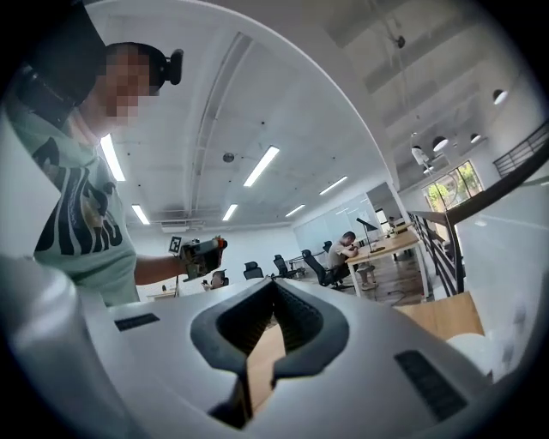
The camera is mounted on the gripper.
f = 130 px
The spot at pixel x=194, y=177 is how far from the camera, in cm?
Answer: 293.0 centimeters
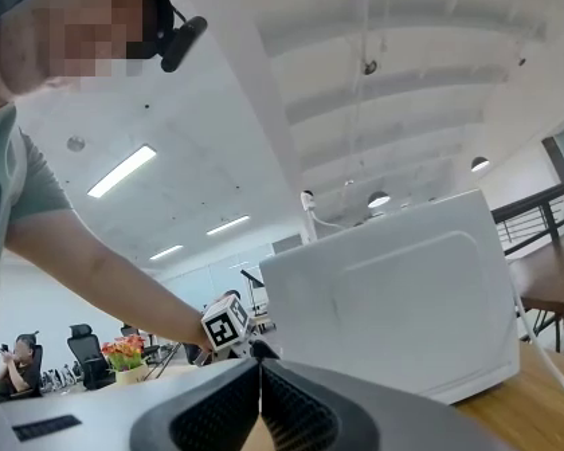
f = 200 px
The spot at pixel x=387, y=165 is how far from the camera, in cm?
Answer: 579.3 centimeters
